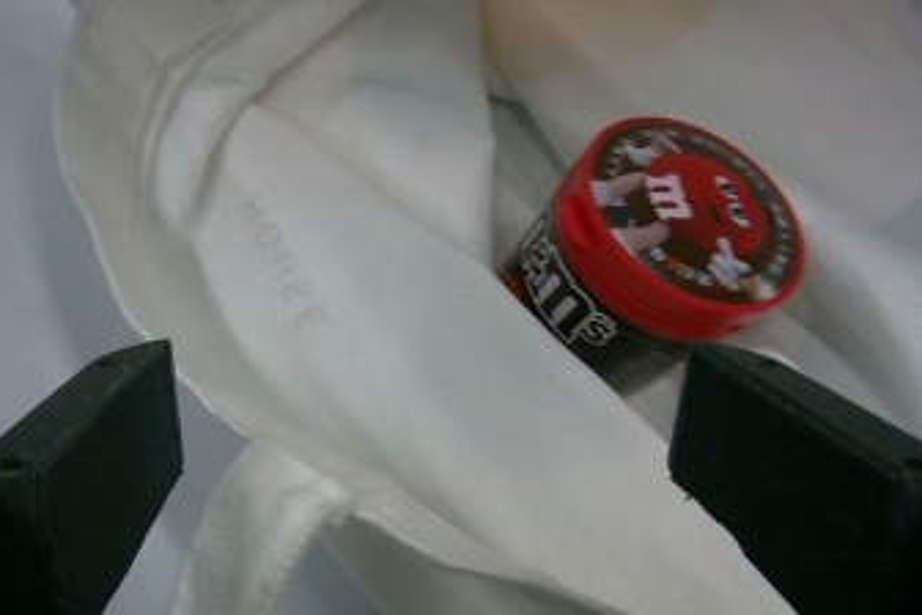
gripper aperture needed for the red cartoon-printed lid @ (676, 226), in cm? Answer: about 6.0 centimeters
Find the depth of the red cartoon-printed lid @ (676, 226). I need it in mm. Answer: about 147 millimeters
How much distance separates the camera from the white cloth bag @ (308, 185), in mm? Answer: about 187 millimeters
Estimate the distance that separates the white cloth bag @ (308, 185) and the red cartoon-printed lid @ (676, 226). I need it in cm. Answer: about 10.5 centimeters
